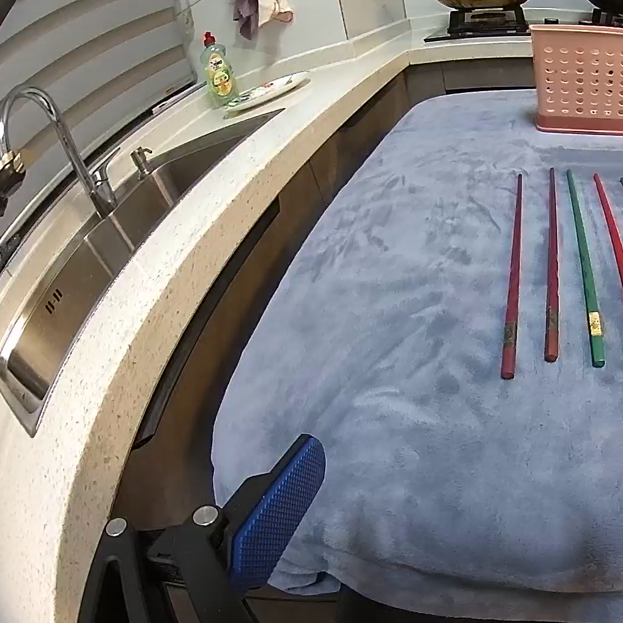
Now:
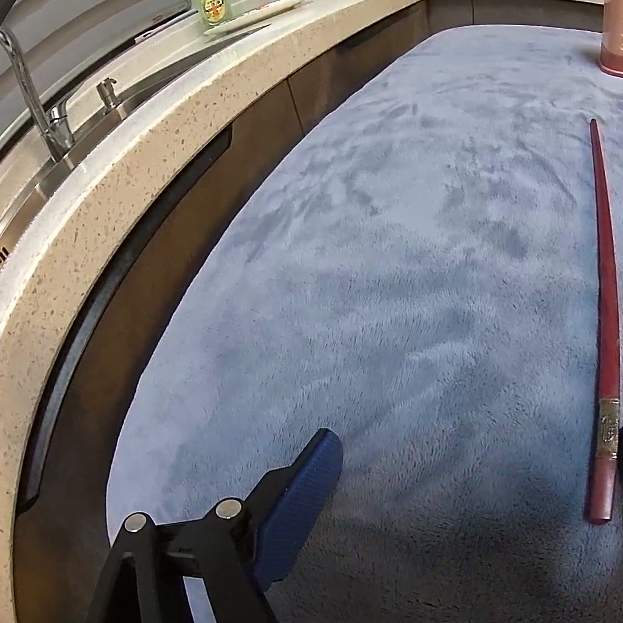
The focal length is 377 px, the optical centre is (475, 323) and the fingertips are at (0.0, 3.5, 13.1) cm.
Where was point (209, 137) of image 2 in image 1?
[264, 208]
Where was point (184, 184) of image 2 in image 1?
[250, 242]
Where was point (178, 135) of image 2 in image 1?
[244, 209]
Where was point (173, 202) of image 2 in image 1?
[244, 255]
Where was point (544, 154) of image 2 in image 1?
[485, 204]
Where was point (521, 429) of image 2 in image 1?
[466, 340]
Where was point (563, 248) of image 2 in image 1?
[491, 257]
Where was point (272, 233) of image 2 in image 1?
[324, 265]
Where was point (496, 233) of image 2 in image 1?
[454, 254]
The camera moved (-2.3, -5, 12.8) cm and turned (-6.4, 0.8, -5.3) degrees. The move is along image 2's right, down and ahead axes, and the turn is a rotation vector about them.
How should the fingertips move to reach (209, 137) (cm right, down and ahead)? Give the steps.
Same point in image 1: (264, 208)
Lens distortion: too large to triangulate
Depth by eye ≈ 19.1 cm
Right of the camera ≈ -18.6 cm
Down from the camera ≈ -13.0 cm
Offset = (right, down, depth) - fingertips = (-18.6, -13.0, 19.1) - (0.0, 3.5, 13.1) = (-18.6, -16.5, 6.0) cm
Would closing now pinch that exact spot? no
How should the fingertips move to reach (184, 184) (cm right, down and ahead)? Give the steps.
Same point in image 1: (250, 242)
Lens distortion: too large to triangulate
Depth by eye ≈ 18.0 cm
Right of the camera ≈ -19.0 cm
Down from the camera ≈ -9.1 cm
Offset = (right, down, depth) - fingertips = (-19.0, -9.1, 18.0) - (0.0, 3.5, 13.1) = (-19.0, -12.6, 4.9) cm
Would closing now pinch that exact spot? no
